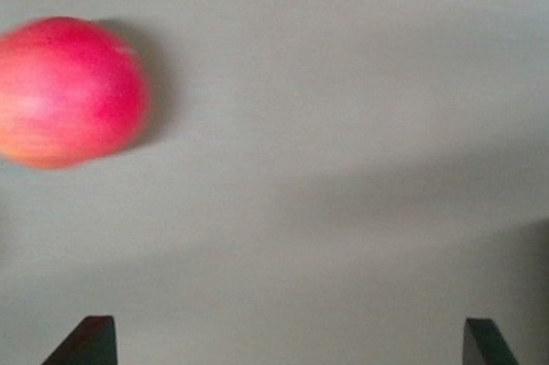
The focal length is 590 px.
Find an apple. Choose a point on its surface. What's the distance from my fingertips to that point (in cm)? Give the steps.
Where the fingertips would meet: pixel (289, 349), depth ≈ 16.4 cm
Apple: pixel (56, 91), depth ≈ 25.9 cm
Ahead = object depth − fingertip depth = 25.9 − 16.4 = 9.5 cm
Right of the fingertips ≈ -10.9 cm
Down from the fingertips ≈ -7.8 cm
Distance = √(ahead² + right² + down²) = √(9.5² + (-10.9)² + (-7.8)²) = 16.4 cm
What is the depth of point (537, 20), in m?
0.328
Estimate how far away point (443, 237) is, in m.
0.337
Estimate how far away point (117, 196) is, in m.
0.331
